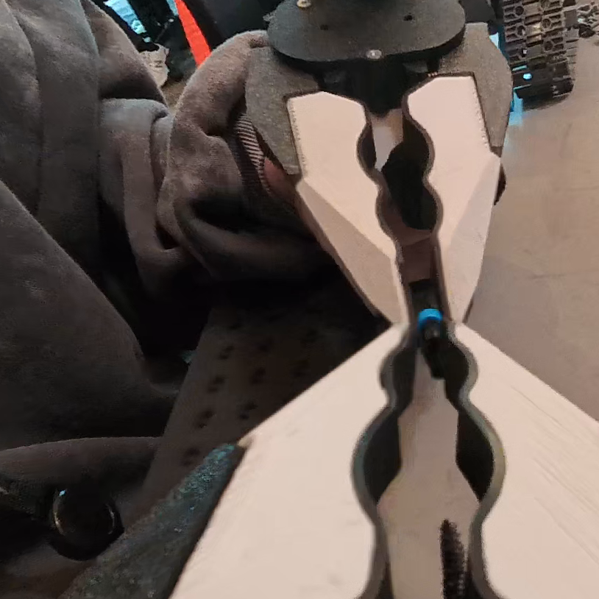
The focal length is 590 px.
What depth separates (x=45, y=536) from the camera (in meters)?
0.28

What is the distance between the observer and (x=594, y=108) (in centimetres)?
37.4

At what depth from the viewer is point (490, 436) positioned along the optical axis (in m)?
0.09

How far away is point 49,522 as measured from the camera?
25.2 cm

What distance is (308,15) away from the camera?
24.2 centimetres

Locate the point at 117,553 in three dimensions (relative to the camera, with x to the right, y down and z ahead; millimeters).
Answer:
(-22, 34, 80)

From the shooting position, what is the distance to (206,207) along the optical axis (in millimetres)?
339

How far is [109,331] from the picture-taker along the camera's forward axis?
344 millimetres

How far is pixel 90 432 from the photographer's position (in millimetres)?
335

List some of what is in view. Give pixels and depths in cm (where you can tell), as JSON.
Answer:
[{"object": "pin", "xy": [429, 321]}, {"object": "tracked model", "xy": [533, 11], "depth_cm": 38.3}]
